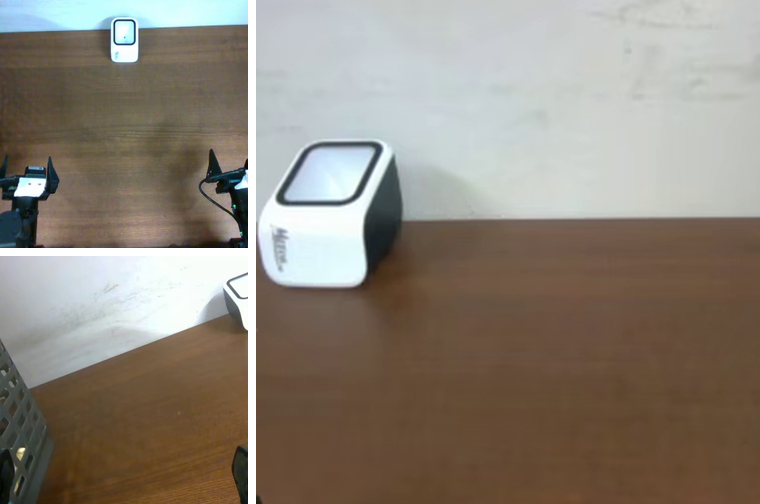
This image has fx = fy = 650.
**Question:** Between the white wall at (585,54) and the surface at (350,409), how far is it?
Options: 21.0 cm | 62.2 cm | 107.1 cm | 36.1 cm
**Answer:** 36.1 cm

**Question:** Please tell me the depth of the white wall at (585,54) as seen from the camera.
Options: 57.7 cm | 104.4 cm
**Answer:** 57.7 cm

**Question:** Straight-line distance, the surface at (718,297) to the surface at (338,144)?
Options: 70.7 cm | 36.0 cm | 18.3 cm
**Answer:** 36.0 cm

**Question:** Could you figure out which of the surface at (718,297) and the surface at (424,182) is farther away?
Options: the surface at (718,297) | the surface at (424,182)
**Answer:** the surface at (424,182)

